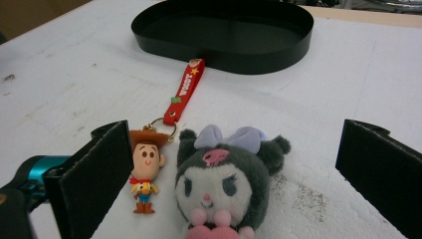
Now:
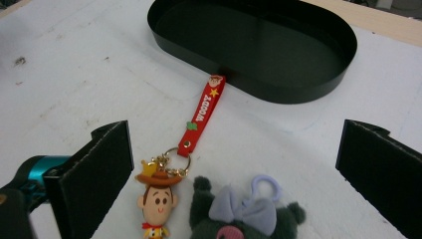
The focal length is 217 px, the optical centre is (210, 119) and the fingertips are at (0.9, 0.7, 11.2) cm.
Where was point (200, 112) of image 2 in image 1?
[183, 88]
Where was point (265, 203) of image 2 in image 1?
[248, 128]
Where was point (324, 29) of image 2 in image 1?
[286, 19]
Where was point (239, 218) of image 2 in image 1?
[224, 142]
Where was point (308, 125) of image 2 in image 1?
[283, 87]
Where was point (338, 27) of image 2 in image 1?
[297, 14]
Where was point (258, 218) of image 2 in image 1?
[242, 139]
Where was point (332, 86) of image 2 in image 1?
[299, 54]
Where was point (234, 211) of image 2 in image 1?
[218, 139]
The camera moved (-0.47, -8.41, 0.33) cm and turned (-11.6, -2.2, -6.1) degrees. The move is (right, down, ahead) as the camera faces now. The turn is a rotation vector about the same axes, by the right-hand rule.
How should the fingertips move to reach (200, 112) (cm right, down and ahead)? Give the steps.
In image 1: (183, 88)
Lens distortion: small
Without the rotation = (183, 88) rotated by (11.6, 2.2, 6.1) degrees = (196, 39)
Disparity in y = 39 - 112 = -73 px
Pixels from centre = 39 - 119 = -80 px
Depth = (focal length * move down - pixels from centre * move ahead) / disparity = (217 * (-8.41) - (-80) * 0.33) / (-73) = (-1824.97 - (-26.4)) / (-73) = -1798.57 / (-73) = 24.6 cm
Right of the camera = (x - centre x) * depth / focal length = (200 - 210) * 24.6 / 217 = -1.1 cm
Down from the camera = (y - centre y) * depth / focal length = (112 - 119) * 24.6 / 217 = -0.8 cm
Offset = (right, down, depth) - fingertips = (-1.1, -0.8, 24.6) - (0.9, 0.7, 11.2) = (-2.0, -1.5, 13.4) cm
Would the fingertips close on that exact spot? no
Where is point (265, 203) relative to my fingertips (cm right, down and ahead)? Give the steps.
In image 1: (248, 128)
Lens distortion: small
Without the rotation = (248, 128) rotated by (11.6, 2.2, 6.1) degrees = (258, 88)
Disparity in y = 88 - 203 = -115 px
Pixels from centre = 88 - 119 = -31 px
Depth = (focal length * move down - pixels from centre * move ahead) / disparity = (217 * (-8.41) - (-31) * 0.33) / (-115) = (-1824.97 - (-10.23)) / (-115) = -1814.74 / (-115) = 15.8 cm
Right of the camera = (x - centre x) * depth / focal length = (265 - 210) * 15.8 / 217 = 4.0 cm
Down from the camera = (y - centre y) * depth / focal length = (203 - 119) * 15.8 / 217 = 6.1 cm
Offset = (right, down, depth) - fingertips = (4.0, 6.1, 15.8) - (0.9, 0.7, 11.2) = (3.1, 5.4, 4.6) cm
Would the fingertips close on that exact spot? no
